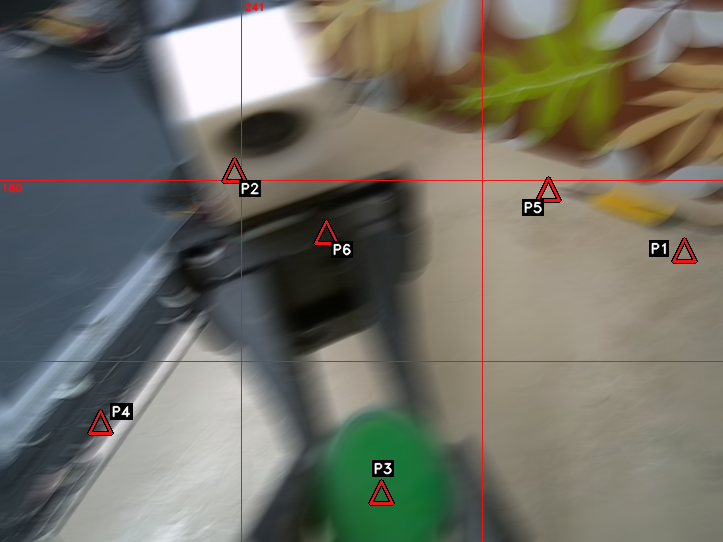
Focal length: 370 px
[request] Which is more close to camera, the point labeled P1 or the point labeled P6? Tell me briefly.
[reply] I'd say the point labeled P6.
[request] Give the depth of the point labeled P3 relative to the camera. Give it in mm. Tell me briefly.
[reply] I'd estimate 85 millimeters.
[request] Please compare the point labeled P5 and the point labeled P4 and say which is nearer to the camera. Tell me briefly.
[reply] It's the point labeled P4.
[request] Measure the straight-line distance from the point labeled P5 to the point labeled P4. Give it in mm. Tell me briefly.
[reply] approx 531 millimeters
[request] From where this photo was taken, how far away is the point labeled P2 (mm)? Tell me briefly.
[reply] Roughly 93 millimeters from the viewpoint.
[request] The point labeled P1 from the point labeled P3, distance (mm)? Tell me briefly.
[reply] Close to 517 millimeters.
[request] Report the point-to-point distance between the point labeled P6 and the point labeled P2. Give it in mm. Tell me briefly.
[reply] I'd say 51 millimeters.
